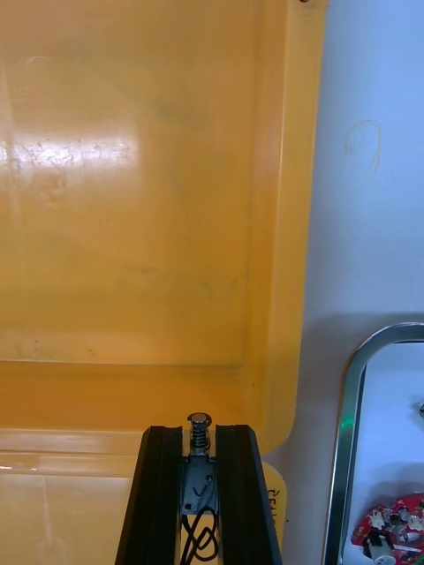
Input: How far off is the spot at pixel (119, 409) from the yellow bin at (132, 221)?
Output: It comes to 12 cm.
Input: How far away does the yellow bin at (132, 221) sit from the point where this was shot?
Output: Around 22 cm.
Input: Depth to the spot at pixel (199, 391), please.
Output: About 22 cm from the camera.
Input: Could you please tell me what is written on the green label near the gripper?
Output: The label is yellow, not green.
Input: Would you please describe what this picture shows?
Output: A black two-fingered gripper is seen from above over yellow plastic bins on a pale surface, with part of a shiny metal-rimmed tray holding some small items at the lower right.
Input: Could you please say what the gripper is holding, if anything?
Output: It doesn't appear to be holding anything.
